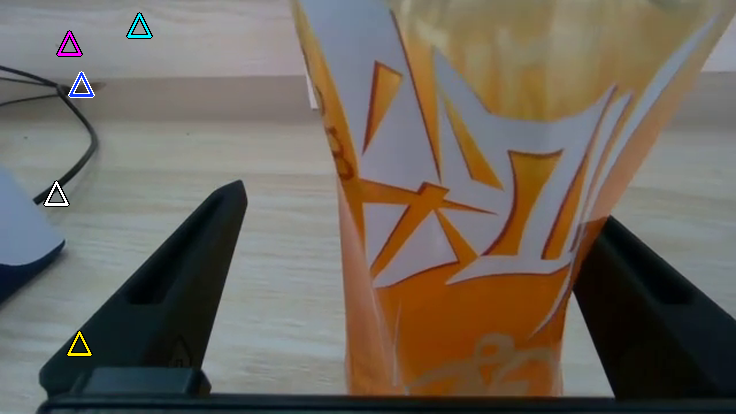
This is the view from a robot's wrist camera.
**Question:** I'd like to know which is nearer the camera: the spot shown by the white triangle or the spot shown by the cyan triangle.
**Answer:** Between the spot shown by the white triangle and the spot shown by the cyan triangle, the lens is nearest to the spot shown by the white triangle.

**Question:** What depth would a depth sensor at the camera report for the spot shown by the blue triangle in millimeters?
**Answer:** The spot shown by the blue triangle appears at a camera distance of 505 mm.

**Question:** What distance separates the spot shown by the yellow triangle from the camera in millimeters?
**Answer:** From where the picture was taken, the spot shown by the yellow triangle is about 68 mm away.

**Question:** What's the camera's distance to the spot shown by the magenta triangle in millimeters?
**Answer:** In camera coordinates, the spot shown by the magenta triangle has a depth of 499 mm.

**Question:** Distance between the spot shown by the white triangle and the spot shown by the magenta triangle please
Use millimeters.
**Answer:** The vector from the spot shown by the white triangle to the spot shown by the magenta triangle has a length of 334 mm.

